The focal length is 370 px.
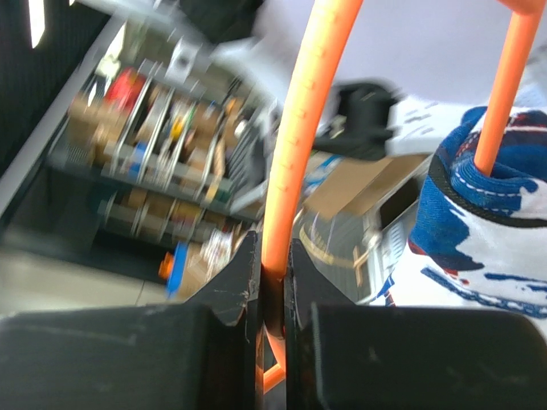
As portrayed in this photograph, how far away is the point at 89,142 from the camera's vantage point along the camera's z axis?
4284 mm

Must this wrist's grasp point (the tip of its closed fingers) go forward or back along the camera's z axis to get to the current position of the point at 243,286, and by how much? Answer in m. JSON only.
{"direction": "back", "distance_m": 0.056}

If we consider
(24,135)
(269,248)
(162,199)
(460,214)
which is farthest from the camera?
(162,199)

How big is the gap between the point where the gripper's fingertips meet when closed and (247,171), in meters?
0.589

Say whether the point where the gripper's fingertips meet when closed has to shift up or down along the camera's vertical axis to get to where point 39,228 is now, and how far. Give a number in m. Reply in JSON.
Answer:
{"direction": "down", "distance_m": 0.251}

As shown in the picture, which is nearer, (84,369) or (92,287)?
(84,369)

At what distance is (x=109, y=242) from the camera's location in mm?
4549

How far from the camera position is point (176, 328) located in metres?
0.033

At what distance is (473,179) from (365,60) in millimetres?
631

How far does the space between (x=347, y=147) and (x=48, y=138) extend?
443.6cm

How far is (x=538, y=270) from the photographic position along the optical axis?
154 mm

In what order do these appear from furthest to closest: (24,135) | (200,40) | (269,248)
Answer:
(24,135) → (200,40) → (269,248)

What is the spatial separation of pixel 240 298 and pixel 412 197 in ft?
2.764

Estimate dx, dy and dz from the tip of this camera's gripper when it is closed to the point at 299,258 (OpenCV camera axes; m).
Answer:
(0.007, 0.000, -0.033)

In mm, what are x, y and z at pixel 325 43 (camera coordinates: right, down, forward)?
(11, -36, 80)

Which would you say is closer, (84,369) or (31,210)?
(84,369)

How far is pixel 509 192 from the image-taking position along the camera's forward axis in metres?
0.149

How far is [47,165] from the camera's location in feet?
13.826

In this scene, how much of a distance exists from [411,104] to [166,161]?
4.330 metres

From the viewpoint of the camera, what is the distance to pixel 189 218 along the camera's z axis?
15.578ft

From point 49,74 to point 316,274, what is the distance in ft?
15.374

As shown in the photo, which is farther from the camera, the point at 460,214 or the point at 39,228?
the point at 39,228

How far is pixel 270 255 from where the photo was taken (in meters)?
0.106

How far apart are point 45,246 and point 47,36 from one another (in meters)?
2.263

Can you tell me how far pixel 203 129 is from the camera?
181.16 inches

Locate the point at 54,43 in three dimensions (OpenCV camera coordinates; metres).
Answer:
(-2.265, -1.677, 3.804)

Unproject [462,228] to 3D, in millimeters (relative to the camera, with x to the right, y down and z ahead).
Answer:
(82, 10, 158)
